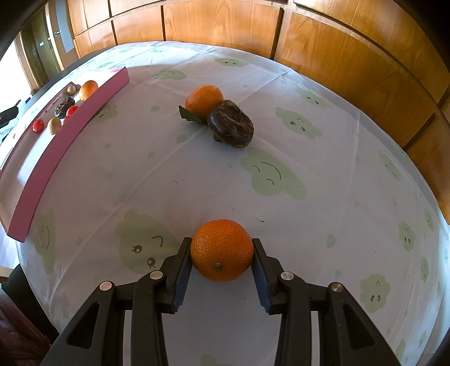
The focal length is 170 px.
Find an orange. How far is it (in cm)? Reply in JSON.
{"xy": [221, 245], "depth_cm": 9.2}
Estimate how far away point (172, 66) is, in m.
0.24
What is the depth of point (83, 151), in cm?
15.0
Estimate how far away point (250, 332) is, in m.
0.10
